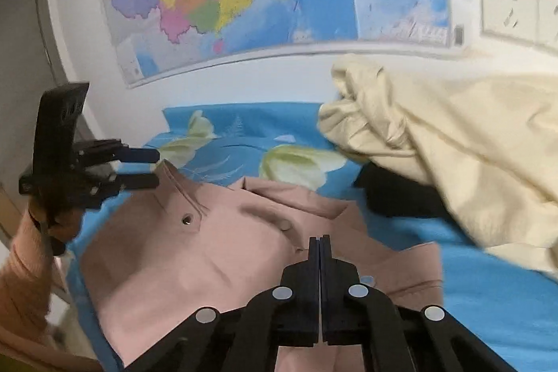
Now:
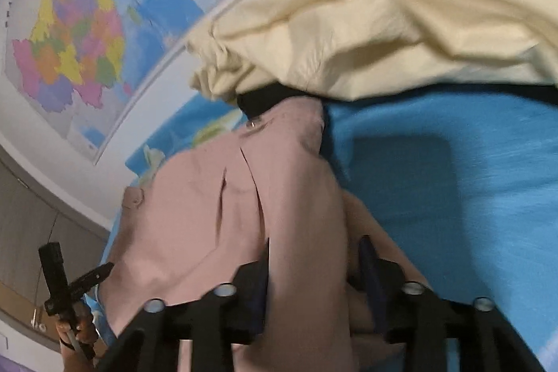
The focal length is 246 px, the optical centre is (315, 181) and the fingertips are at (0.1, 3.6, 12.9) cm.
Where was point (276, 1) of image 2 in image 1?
[489, 142]
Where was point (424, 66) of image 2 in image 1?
[540, 262]
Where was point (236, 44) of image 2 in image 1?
[418, 132]
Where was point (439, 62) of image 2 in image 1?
[548, 264]
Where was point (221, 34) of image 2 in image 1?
[401, 104]
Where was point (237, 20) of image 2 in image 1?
[426, 107]
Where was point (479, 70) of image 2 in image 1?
out of view
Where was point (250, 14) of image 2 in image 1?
[445, 118]
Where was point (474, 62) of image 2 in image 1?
out of view
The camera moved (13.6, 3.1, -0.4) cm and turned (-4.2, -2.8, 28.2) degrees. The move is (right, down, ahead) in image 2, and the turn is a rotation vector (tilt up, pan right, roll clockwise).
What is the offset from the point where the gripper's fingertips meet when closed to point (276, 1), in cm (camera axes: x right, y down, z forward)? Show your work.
Match in image 1: (489, 142)
Lens distortion: too large to triangulate
Depth ~ 15.0 cm
Right of the camera ~ -3.0 cm
Down from the camera ~ -13.8 cm
From the fingertips = (right, down, depth) - fingertips = (-3.0, -13.8, 15.0) - (0.1, 3.6, 12.9) = (-3.1, -17.4, 2.1) cm
Would the fingertips close on that exact spot? no
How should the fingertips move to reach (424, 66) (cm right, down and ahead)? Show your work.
Match in image 1: (540, 262)
Lens distortion: too large to triangulate
Depth ~ 13.8 cm
Right of the camera ~ 7.2 cm
Down from the camera ~ -7.6 cm
From the fingertips = (right, down, depth) - fingertips = (7.2, -7.6, 13.8) - (0.1, 3.6, 12.9) = (7.1, -11.2, 0.9) cm
Would the fingertips close on that exact spot? no
